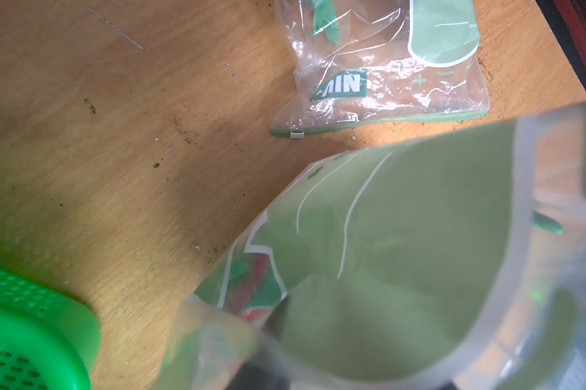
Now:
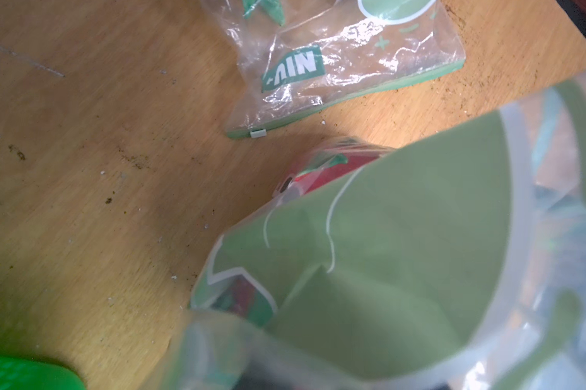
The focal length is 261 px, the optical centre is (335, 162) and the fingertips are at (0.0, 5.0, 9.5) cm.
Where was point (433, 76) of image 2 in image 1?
[457, 118]
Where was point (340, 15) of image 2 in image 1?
[391, 50]
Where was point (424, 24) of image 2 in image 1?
[459, 72]
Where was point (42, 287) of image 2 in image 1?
[83, 229]
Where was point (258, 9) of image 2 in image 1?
[322, 31]
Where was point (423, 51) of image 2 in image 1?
[454, 95]
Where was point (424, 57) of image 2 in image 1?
[454, 100]
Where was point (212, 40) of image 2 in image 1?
[273, 46]
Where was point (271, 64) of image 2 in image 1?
[325, 79]
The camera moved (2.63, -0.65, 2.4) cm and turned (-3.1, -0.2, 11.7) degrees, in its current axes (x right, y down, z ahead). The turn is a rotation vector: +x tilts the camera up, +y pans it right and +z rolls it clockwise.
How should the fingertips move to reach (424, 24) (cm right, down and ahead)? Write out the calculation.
Match in image 1: (459, 72)
Lens distortion: small, but non-square pixels can throw off triangulation
Depth ≈ 24.7 cm
Right of the camera ≈ 8.4 cm
Down from the camera ≈ -12.3 cm
Offset = (right, down, depth) - fingertips = (8.4, -12.3, 24.7) - (0.0, 5.0, 9.5) = (8.4, -17.3, 15.2) cm
Between the fingers? no
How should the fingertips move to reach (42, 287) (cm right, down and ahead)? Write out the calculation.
Match in image 1: (83, 229)
Lens distortion: small
Corrected for the turn = (83, 229) rotated by (3.1, 0.2, -11.7) degrees = (106, 262)
Parallax in x = 106 - 42 = 64 px
Pixels from centre = 106 - 335 = -229 px
Depth = (focal length · move right - pixels from centre · move ahead) / parallax = (261 · 2.63 - (-229) · 2.4) / 64 = (686.43 - (-549.6)) / 64 = 1236.03 / 64 = 19.3 cm
Right of the camera ≈ -21.8 cm
Down from the camera ≈ 8.7 cm
Offset = (right, down, depth) - fingertips = (-21.8, 8.7, 19.3) - (0.0, 5.0, 9.5) = (-21.8, 3.7, 9.8) cm
Between the fingers? no
